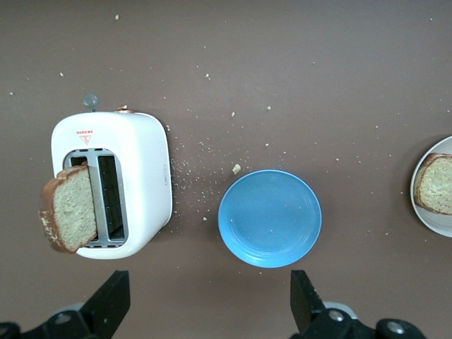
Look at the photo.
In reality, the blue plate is 19.7 centimeters wide.
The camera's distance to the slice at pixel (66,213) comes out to 34.6 centimeters.
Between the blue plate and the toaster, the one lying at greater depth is the blue plate.
